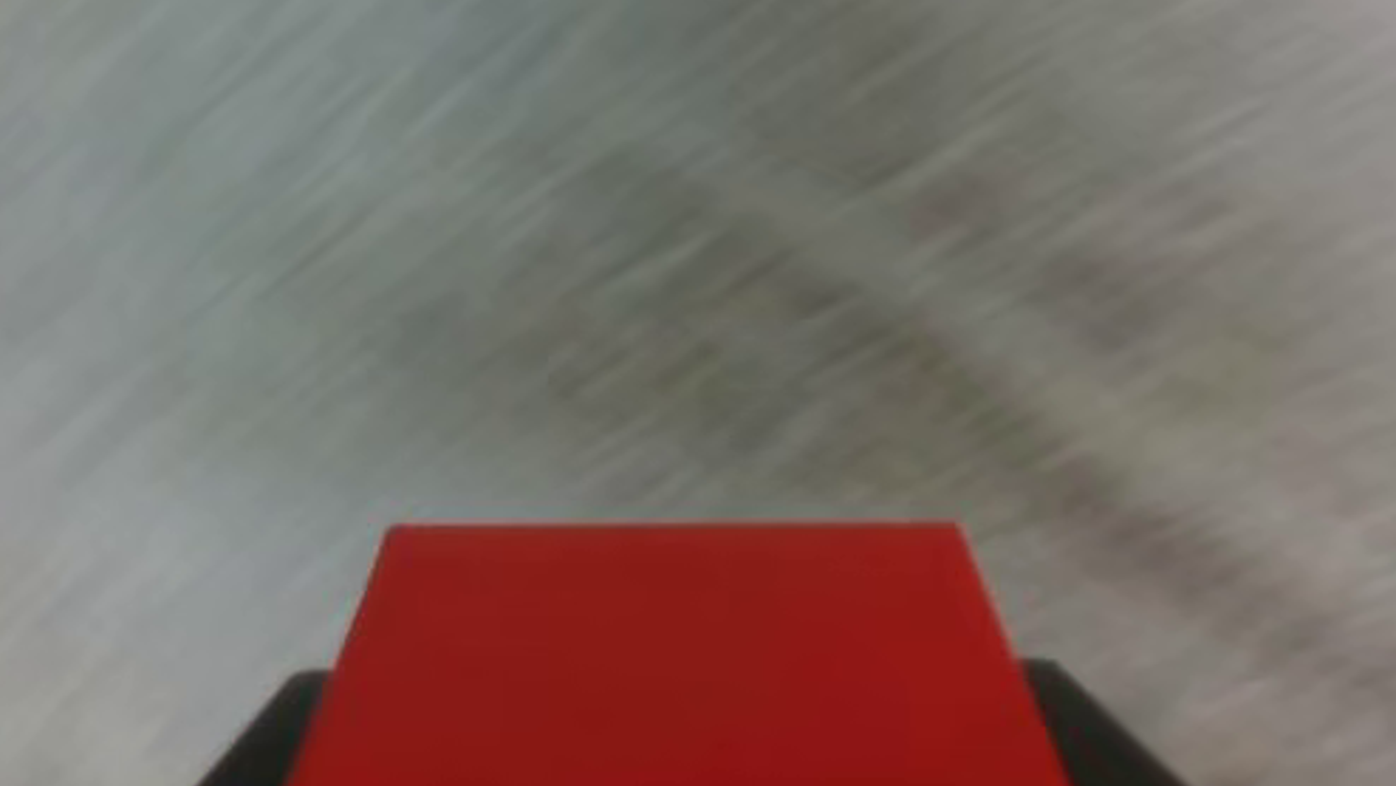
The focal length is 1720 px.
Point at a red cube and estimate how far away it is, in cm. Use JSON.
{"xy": [758, 739], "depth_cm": 9.0}
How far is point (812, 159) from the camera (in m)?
0.285
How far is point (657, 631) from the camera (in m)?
0.102
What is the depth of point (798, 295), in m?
0.287
